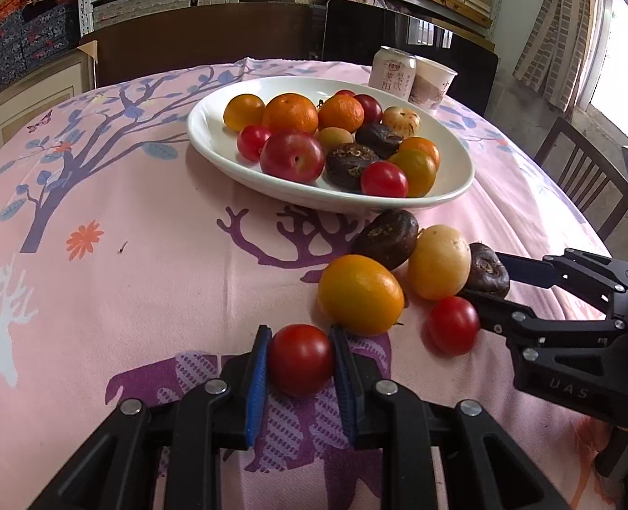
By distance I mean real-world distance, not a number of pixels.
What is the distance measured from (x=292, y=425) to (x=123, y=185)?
0.206 m

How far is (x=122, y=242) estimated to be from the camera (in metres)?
0.146

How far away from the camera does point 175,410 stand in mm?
68

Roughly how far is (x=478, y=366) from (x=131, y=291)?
0.198m

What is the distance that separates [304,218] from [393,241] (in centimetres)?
6.7

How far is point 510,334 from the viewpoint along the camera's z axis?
0.110 m

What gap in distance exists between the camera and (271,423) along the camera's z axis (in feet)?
0.335

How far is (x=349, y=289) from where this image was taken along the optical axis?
0.114m

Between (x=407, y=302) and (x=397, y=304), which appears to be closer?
(x=397, y=304)

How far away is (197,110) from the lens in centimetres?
20.3

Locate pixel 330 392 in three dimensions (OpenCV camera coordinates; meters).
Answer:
(0.008, 0.061, 0.115)

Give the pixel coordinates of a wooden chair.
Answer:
(585,185)

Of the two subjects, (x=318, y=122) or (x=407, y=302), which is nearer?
(x=407, y=302)

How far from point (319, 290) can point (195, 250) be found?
0.078 m

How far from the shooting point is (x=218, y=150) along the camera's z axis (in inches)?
8.00

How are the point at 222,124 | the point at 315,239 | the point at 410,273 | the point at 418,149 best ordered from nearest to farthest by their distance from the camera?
1. the point at 410,273
2. the point at 315,239
3. the point at 418,149
4. the point at 222,124

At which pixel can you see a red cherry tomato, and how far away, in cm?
(301, 360), 10.0 cm

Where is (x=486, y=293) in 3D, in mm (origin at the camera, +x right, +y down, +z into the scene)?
(103, 22, 142)

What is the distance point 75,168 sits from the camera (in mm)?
191
